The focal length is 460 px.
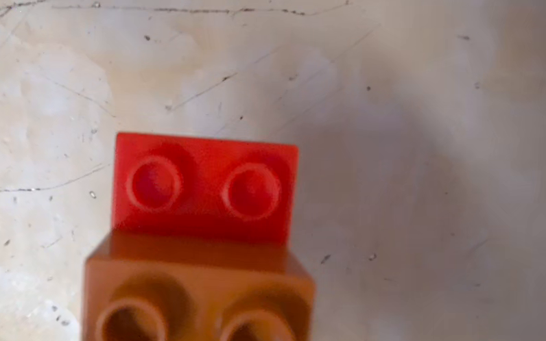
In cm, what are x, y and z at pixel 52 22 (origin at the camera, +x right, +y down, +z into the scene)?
(-7.4, -4.7, 14.6)

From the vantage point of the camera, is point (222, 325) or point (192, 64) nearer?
point (222, 325)

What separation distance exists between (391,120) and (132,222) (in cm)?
11.1

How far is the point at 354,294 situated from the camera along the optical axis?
0.169 metres

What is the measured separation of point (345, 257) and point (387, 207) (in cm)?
2.0

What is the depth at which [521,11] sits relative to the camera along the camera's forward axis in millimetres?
174

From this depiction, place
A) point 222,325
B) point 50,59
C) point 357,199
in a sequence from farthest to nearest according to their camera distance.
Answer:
point 357,199 → point 50,59 → point 222,325

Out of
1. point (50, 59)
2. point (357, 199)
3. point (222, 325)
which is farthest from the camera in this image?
point (357, 199)

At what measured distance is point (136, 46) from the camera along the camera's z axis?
5.98 inches

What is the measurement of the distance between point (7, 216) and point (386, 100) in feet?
0.437

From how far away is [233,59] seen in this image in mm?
158

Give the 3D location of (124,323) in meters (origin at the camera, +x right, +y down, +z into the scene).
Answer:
(-0.022, 0.022, 0.066)

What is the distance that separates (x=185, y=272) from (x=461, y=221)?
12.9 centimetres

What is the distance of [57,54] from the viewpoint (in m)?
0.147

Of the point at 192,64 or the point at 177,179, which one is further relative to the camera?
the point at 192,64

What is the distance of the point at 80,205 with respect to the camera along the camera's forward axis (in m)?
0.151

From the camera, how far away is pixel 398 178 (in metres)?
0.170

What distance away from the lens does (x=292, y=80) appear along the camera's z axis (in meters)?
0.162

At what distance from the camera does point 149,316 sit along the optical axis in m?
0.066

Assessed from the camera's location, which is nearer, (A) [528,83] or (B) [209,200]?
(B) [209,200]

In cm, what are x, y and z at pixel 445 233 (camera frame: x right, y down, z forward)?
(5.3, 2.0, 17.4)

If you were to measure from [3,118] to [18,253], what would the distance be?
0.149 feet

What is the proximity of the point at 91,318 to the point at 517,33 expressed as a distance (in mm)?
159
